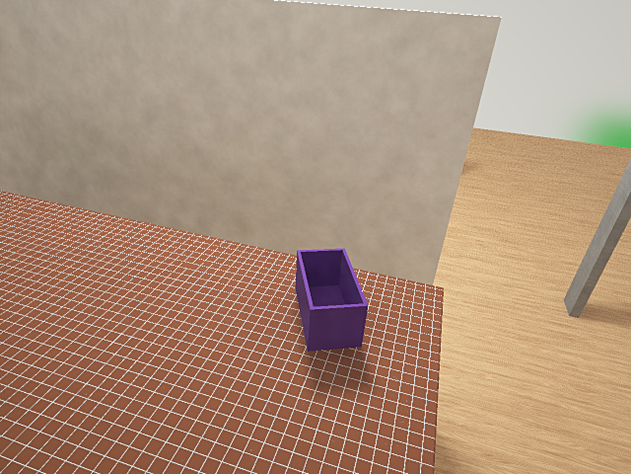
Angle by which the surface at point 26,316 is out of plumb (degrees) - 90°
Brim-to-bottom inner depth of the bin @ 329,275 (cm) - 7.9 cm
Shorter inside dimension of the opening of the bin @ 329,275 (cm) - 7.6 cm
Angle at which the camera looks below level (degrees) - 31°
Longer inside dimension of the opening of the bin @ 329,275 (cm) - 14.5 cm
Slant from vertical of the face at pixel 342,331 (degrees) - 0°
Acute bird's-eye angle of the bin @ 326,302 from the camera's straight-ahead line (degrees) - 11°
